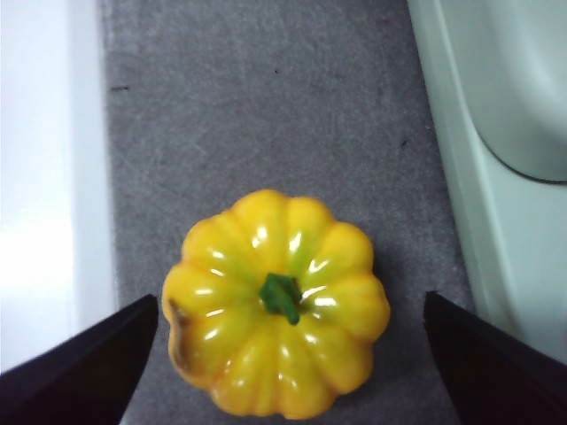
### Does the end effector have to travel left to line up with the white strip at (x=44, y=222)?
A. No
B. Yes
B.

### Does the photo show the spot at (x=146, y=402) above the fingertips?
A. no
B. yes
A.

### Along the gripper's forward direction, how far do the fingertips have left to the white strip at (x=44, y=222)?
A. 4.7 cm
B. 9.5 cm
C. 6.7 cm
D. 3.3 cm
C.

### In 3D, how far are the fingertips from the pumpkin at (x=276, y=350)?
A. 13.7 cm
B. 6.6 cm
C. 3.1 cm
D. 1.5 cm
D.

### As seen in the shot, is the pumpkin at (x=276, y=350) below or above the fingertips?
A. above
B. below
B.

